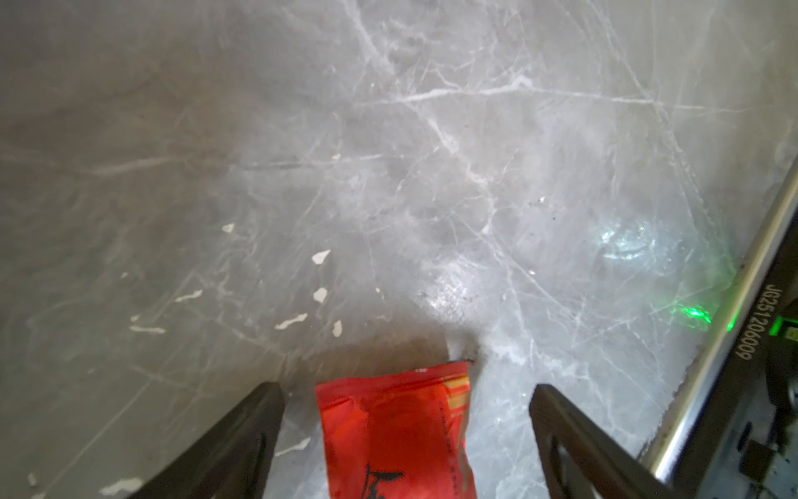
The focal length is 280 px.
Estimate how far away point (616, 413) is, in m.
0.14
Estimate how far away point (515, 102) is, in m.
0.12
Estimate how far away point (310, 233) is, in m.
0.10
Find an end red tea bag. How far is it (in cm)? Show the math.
Position in the image: (395, 421)
Edge pixels: (324, 437), (465, 430)
Size in pixels = √((465 − 324)² + (437 − 430)²) = 141 px
Real size ≈ 4.9 cm
Depth = focal length × real size / size in pixels = 280 × 4.9 / 141 = 9.7 cm
